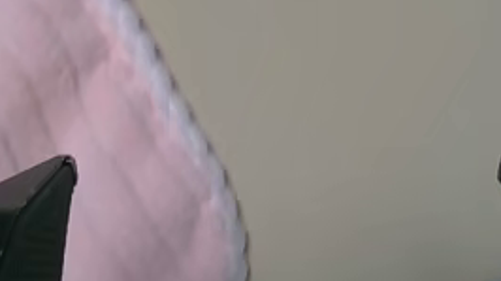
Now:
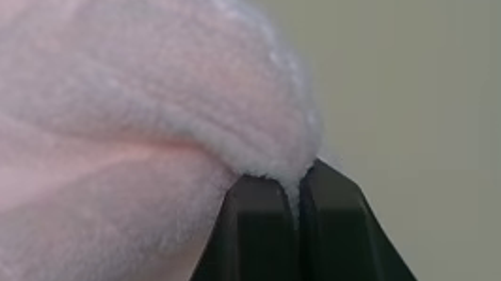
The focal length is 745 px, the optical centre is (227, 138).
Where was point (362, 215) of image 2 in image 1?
on the gripper
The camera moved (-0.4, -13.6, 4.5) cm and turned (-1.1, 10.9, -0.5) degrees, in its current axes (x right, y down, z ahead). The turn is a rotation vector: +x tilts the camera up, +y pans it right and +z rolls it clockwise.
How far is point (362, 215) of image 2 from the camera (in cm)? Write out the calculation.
In image 1: it moves with the camera, so can't triangulate
Depth by eye: about 10.4 cm
